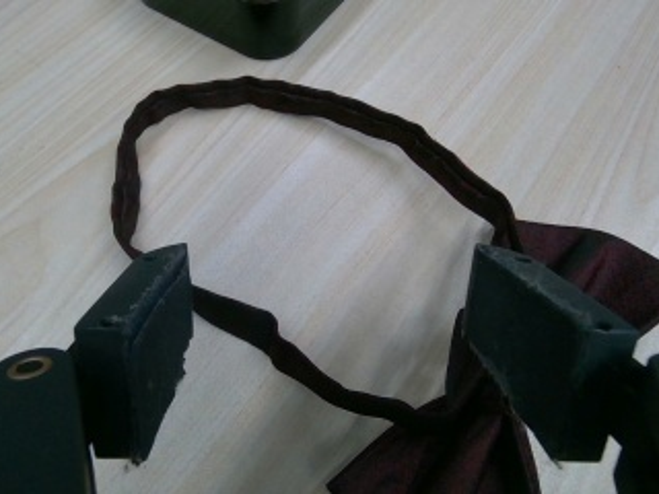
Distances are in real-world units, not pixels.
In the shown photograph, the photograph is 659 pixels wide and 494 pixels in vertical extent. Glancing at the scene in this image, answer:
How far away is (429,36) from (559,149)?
0.079 m

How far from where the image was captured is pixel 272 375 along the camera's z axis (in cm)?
14.6

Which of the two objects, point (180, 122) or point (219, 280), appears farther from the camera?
point (180, 122)

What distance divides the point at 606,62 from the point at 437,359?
6.33 inches

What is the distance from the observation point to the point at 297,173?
0.178m

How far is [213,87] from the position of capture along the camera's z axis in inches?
7.34

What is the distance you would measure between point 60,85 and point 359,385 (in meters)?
0.183

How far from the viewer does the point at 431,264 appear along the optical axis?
166mm

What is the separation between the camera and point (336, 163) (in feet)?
0.595

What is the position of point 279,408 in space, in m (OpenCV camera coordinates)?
(-0.016, 0.052, 0.142)

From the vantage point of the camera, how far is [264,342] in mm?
148

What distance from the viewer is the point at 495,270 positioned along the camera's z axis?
0.093 m

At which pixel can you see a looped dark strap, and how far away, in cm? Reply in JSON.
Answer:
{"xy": [287, 106], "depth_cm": 18.9}

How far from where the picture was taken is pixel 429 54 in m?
0.209

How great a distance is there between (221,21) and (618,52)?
0.181 metres

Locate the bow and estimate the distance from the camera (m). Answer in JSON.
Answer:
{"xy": [598, 270], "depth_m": 0.148}

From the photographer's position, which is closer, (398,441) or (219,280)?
(398,441)

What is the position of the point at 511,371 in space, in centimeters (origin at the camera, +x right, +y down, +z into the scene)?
(3.5, 2.4, 8.9)
